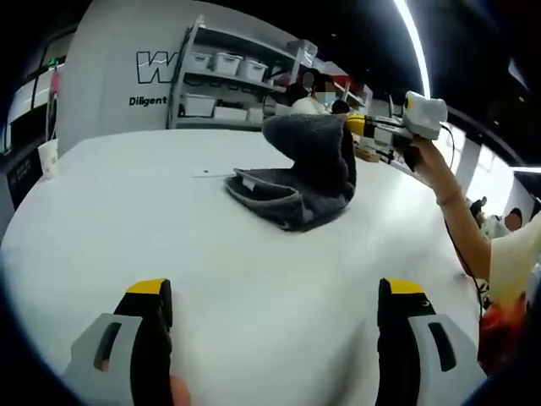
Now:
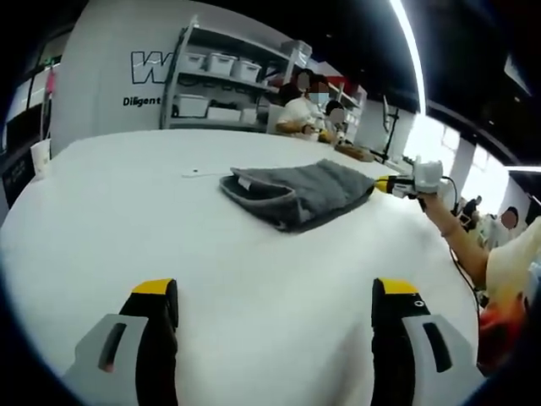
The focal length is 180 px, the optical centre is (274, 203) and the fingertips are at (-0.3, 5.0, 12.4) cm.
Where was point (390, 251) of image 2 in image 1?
[394, 252]
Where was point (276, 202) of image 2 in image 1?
[280, 203]
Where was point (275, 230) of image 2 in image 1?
[279, 230]
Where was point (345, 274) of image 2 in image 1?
[349, 274]
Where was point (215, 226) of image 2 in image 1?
[220, 226]
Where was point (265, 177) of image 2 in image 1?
[269, 177]
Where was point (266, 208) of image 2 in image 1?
[270, 208]
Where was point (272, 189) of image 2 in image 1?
[276, 189]
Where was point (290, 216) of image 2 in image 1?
[294, 217]
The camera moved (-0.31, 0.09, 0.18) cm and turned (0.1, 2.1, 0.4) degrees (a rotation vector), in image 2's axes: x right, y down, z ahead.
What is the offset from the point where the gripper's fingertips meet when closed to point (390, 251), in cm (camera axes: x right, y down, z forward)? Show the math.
Same point in image 1: (394, 252)
Lens distortion: too large to triangulate
Depth by eye: about 23.0 cm
Right of the camera: about 18.0 cm
Down from the camera: about 7.5 cm
From the fingertips = (right, down, depth) - fingertips = (18.0, 7.5, 23.0) - (-0.3, 5.0, 12.4) = (18.3, 2.5, 10.6) cm
Between the fingers? no
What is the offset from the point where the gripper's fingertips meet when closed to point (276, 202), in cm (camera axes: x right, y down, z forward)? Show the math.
Same point in image 1: (280, 203)
Lens distortion: small
With the camera's turn undone = (280, 203) rotated by (-0.1, -2.1, -0.4) degrees = (273, 203)
Parallax in x = 273 - 276 = -3 px, too small to triangulate
Depth by eye: about 21.4 cm
Right of the camera = (x - centre x) * depth / focal length = (276 - 274) * 21.4 / 180 = 0.2 cm
Down from the camera = (y - centre y) * depth / focal length = (202 - 203) * 21.4 / 180 = -0.1 cm
From the fingertips = (right, down, depth) - fingertips = (0.2, -0.1, 21.4) - (-0.3, 5.0, 12.4) = (0.5, -5.1, 9.0) cm
Between the fingers? no
